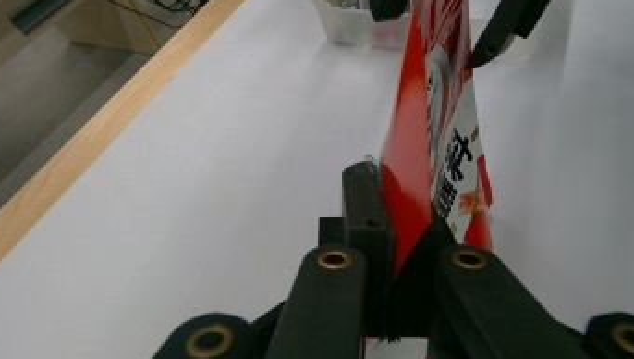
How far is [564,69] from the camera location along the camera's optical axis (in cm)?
34.4

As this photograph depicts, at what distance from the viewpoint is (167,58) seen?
0.534 m

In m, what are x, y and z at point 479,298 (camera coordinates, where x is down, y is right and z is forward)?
(0.019, 0.025, 0.062)

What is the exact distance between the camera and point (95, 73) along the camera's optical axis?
65.46 inches

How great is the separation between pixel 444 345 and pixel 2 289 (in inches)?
15.50

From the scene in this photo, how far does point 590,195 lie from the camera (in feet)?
0.890

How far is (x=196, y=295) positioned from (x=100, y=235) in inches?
4.61

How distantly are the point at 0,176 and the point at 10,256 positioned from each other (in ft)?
4.315

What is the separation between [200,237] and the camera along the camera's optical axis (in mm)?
328

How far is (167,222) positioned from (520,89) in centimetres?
32.6

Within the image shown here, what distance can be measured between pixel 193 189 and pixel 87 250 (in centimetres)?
9.9

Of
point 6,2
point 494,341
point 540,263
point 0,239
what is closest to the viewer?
point 494,341

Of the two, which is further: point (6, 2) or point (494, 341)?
point (6, 2)

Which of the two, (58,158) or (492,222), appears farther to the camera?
(58,158)

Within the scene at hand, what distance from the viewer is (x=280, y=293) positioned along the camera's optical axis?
28.5 cm

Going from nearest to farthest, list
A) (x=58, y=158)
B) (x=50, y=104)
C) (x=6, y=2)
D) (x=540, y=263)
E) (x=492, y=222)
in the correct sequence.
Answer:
(x=540, y=263)
(x=492, y=222)
(x=58, y=158)
(x=6, y=2)
(x=50, y=104)

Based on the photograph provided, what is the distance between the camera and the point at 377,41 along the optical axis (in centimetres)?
41.2

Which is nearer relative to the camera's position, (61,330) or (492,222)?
(492,222)

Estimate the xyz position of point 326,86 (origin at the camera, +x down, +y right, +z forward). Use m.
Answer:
(-0.094, 0.010, 0.403)

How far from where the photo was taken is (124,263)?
0.330 metres

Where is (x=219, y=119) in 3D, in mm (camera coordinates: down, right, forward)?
(-61, -98, 408)

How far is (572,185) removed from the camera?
27.8cm
